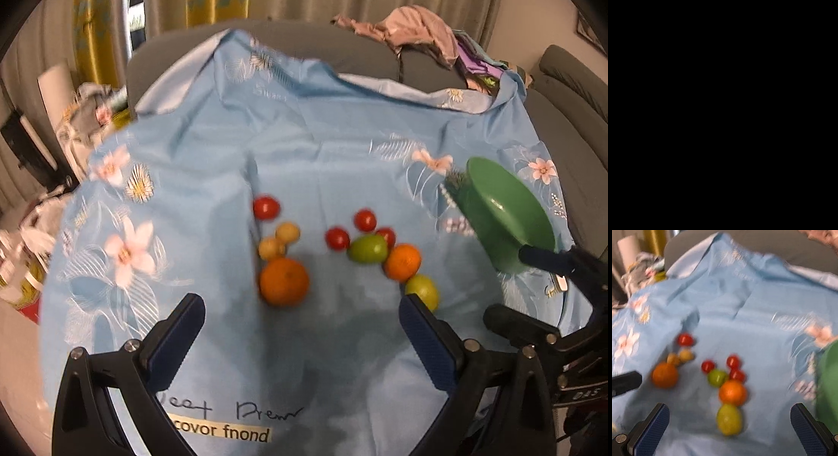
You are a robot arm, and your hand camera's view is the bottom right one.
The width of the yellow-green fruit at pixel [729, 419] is 36 millimetres.
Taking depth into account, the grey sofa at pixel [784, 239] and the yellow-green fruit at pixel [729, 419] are 622 millimetres apart.
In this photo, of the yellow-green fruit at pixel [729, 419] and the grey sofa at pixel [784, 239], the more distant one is the grey sofa.
